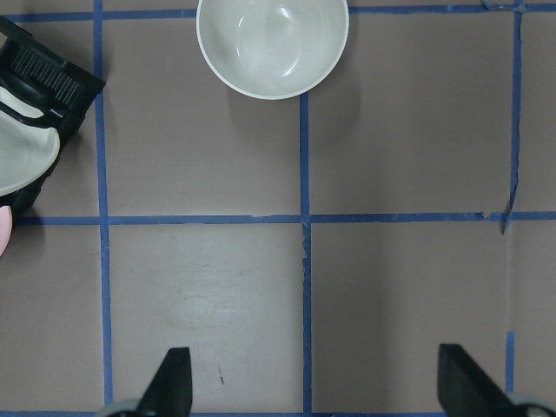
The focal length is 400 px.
Operator: How far must the jaws travel forward to reach the level of the pink plate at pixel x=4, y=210 in millimetres? Reply in plain English.
Robot: Along the tool axis, the pink plate sits beyond the tool tip by 288 mm.
Operator: What is the vertical displacement of the pink plate from the gripper axis in the gripper's frame in millimetres? Reply in plain English.
Robot: According to the wrist camera, the pink plate sits relative to the claw's center line at 24 mm up.
Operator: What's the horizontal offset of the pink plate from the tool tip in this view in millimetres? Reply in plain English.
Robot: The lateral shift required before the jaws line up with the pink plate is 321 mm to the left.
